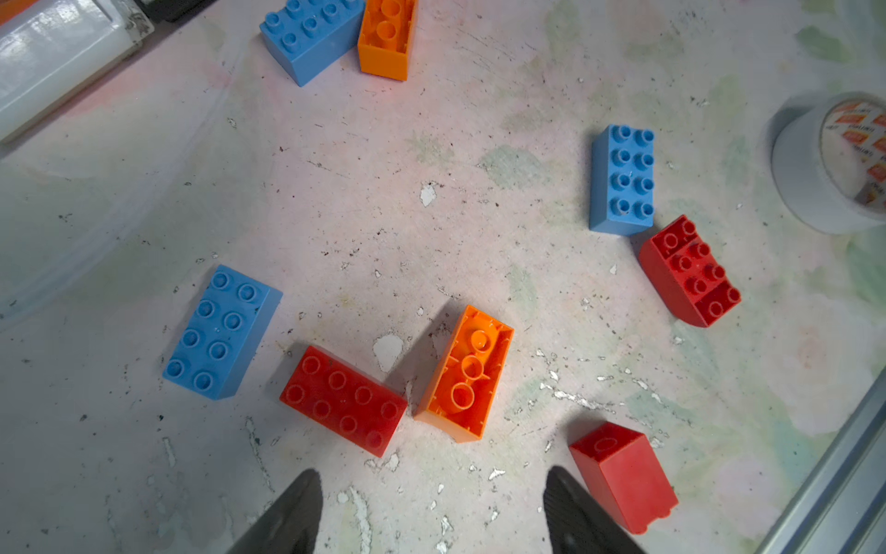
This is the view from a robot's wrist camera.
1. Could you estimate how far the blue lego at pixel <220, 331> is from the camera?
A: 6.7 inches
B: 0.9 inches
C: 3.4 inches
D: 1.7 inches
A: 6.7 inches
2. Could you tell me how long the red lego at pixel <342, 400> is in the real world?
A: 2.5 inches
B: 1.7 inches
A: 2.5 inches
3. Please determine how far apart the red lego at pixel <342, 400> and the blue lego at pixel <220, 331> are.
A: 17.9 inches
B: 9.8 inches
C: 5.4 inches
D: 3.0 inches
D: 3.0 inches
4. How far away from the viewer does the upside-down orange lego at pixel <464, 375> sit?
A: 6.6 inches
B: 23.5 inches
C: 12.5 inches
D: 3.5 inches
A: 6.6 inches
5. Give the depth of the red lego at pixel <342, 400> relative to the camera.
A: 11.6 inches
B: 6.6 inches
B: 6.6 inches
